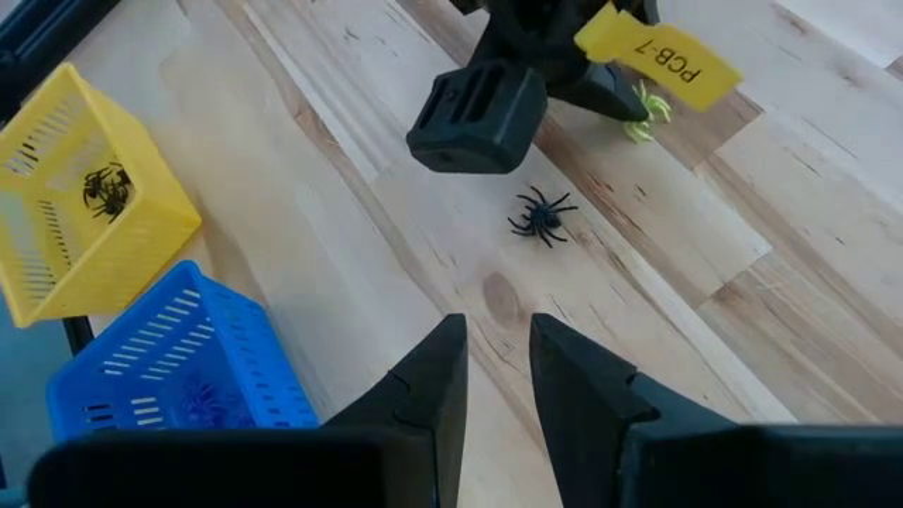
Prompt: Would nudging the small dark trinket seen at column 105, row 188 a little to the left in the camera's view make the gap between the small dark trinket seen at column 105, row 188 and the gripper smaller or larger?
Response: larger

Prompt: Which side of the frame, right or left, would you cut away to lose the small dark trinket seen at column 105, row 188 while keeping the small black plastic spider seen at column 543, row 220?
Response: left

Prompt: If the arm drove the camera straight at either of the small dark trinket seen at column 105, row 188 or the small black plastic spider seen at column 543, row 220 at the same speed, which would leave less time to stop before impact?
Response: the small black plastic spider

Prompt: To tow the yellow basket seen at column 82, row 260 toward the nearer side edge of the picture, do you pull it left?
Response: yes

